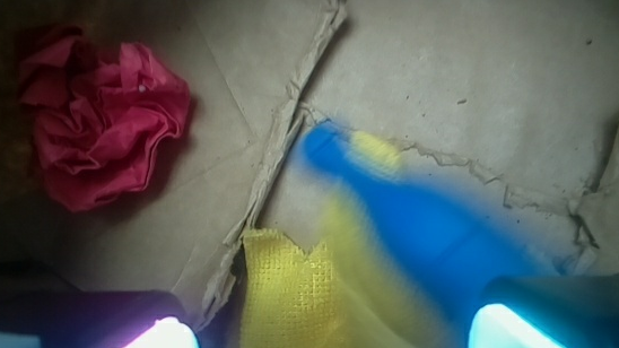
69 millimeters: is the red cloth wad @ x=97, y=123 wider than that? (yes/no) no
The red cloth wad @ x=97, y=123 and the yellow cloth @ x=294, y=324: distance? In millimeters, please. Straight line: 94 millimeters.
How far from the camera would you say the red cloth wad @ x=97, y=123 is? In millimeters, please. Approximately 124 millimeters.
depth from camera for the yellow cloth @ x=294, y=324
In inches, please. Estimated at 4.8 inches.
